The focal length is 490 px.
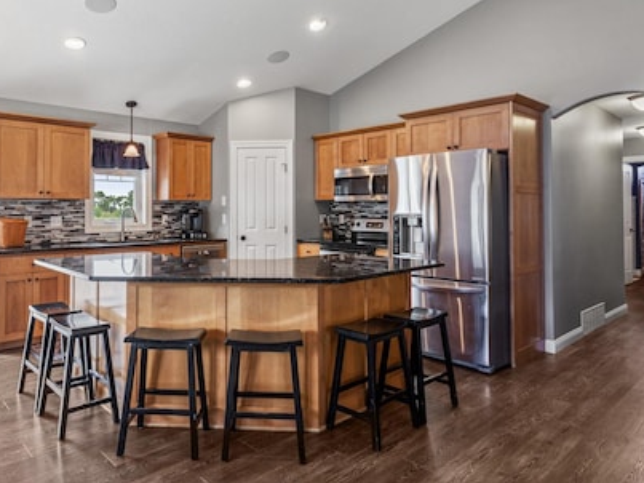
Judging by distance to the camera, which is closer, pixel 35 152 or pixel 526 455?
pixel 526 455

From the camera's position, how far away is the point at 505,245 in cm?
446

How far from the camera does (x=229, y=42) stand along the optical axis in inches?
182

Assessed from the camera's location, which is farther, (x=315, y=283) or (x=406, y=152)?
(x=406, y=152)

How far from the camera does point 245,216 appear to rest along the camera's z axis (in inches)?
240

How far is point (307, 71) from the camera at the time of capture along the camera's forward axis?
566 centimetres

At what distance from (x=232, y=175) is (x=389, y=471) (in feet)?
13.9

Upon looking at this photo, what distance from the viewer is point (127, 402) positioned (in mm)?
2575

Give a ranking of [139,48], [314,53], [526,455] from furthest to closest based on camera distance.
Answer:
[314,53] → [139,48] → [526,455]

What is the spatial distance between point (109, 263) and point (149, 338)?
100 centimetres

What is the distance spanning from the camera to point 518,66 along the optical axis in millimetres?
4942

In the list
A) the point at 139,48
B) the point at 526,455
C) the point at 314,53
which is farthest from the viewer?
the point at 314,53

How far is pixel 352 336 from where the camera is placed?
2835 millimetres

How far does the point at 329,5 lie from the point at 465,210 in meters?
2.21

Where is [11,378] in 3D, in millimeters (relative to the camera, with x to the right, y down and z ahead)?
(-2456, 1082, 3675)

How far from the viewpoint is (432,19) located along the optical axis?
5.21 meters

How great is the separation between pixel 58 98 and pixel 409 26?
392 cm

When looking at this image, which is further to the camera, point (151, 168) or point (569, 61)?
point (151, 168)

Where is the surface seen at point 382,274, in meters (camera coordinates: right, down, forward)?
(0.36, 0.19, 3.11)

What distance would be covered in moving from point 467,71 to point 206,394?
4.16 meters

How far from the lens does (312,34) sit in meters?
4.84

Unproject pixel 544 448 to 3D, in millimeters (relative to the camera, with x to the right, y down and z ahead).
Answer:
(1203, 1131, 2957)

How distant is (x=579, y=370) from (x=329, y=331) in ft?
8.09
